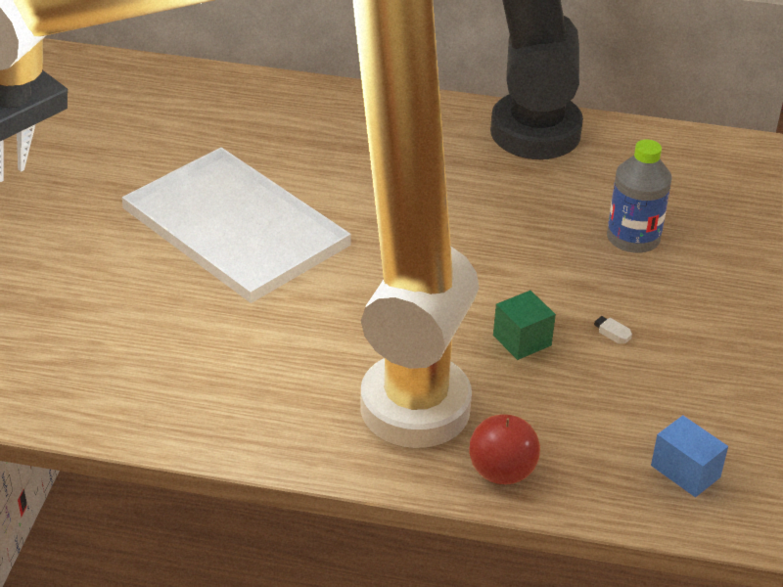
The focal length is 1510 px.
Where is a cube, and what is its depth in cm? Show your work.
Pixel: (524, 325)
Opposite edges: (512, 297), (536, 351)
Size in the image = √((536 - 512)² + (351 - 297)²) = 59 px
Actual size ≈ 6.5 cm
Distance from the camera = focal length × actual size / size in the image = 1510 × 6.5 / 59 = 166.4 cm
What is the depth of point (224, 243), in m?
1.804
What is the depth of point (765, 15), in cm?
208.7
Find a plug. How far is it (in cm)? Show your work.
Pixel: (613, 330)
Opposite edges: (596, 320), (629, 339)
Size in the image = √((629 - 596)² + (339 - 320)²) = 38 px
Actual size ≈ 4.4 cm
Distance from the camera = focal length × actual size / size in the image = 1510 × 4.4 / 38 = 174.8 cm
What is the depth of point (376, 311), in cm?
146.7
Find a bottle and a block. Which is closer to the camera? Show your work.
Bottle: pixel (639, 200), depth ≈ 176.5 cm
Block: pixel (689, 456), depth ≈ 150.0 cm
Compare the depths: 150.0 < 176.5
Closer to the camera: block
